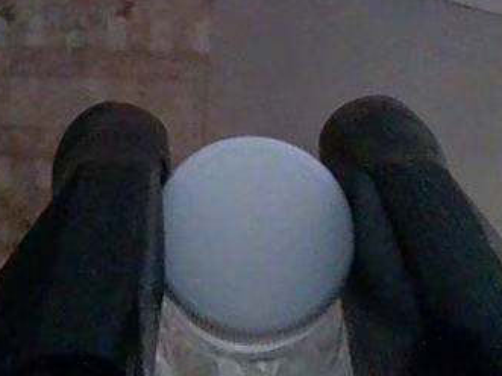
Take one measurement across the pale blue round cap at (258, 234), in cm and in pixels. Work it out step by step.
Physical span ≈ 2.6 cm
Edge pixels: (258, 137), (258, 335)
Apparent span = 335 - 137 = 198 px
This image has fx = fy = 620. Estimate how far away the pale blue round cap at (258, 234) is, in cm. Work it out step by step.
Depth = focal length * physical span / apparent span = 620 * 2.6 / 198 = 8.1 cm
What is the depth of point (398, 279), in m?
0.063
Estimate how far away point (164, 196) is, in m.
0.081
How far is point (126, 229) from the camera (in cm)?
6.6
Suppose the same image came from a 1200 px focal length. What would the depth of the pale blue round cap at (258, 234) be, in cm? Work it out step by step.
Depth = focal length * physical span / apparent span = 1200 * 2.6 / 198 = 15.8 cm
